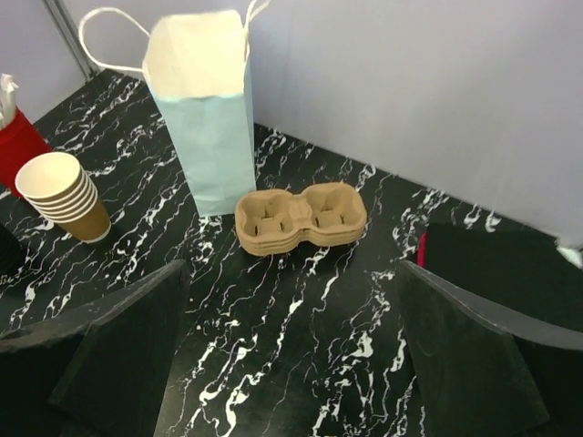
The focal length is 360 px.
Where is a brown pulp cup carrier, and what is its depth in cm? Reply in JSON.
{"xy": [324, 216], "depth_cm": 63.7}
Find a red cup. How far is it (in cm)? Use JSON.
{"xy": [23, 143], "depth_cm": 61.2}
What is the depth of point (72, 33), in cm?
84.1
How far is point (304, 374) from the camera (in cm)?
52.6
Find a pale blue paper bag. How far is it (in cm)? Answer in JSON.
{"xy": [195, 68], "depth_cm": 48.7}
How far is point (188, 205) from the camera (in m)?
0.69
